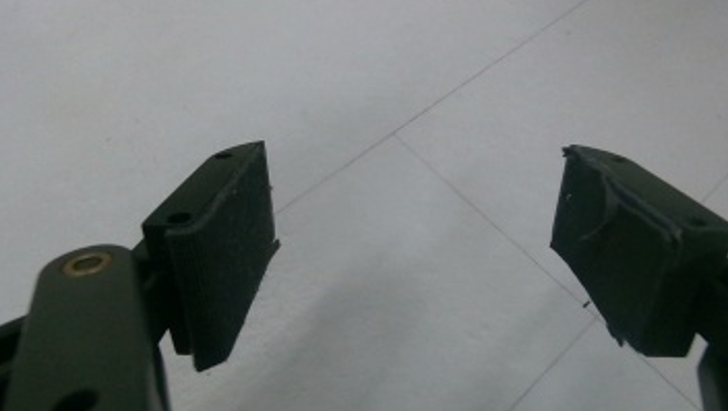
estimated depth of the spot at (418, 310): 5.3in
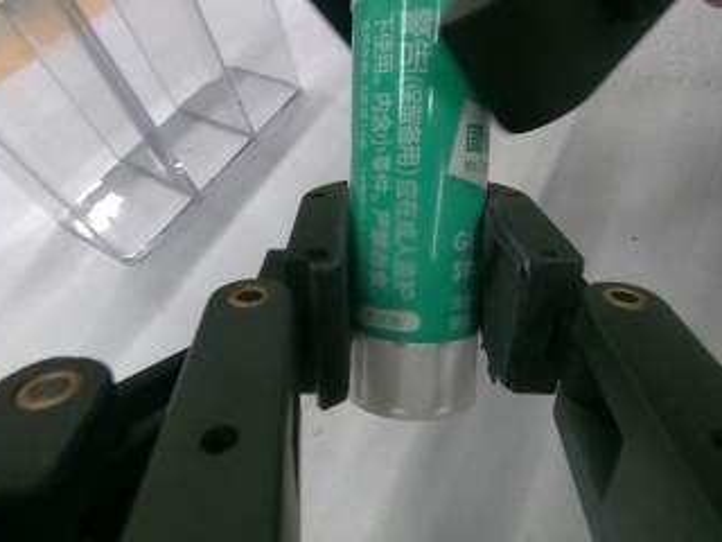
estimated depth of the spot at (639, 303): 3.0in
